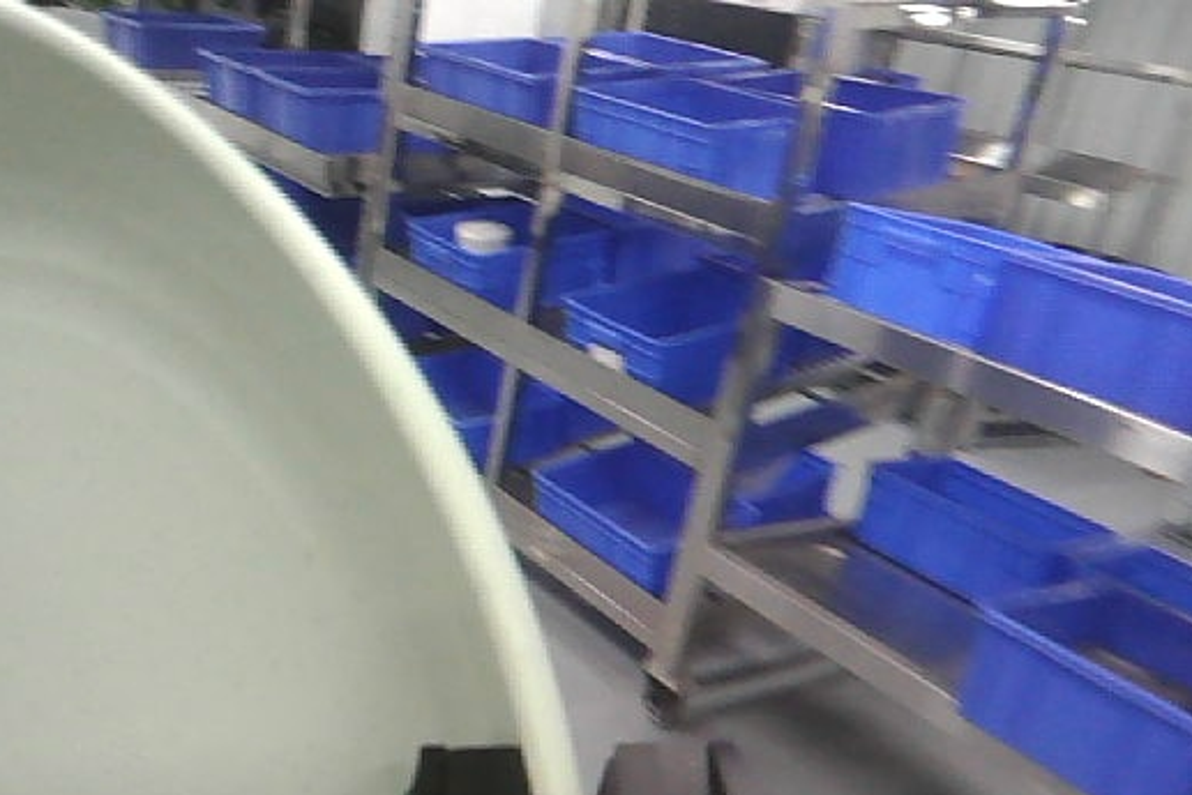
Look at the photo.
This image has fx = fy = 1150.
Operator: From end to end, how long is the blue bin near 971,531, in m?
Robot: 0.381 meters
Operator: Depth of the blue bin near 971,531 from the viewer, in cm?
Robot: 200.6 centimeters
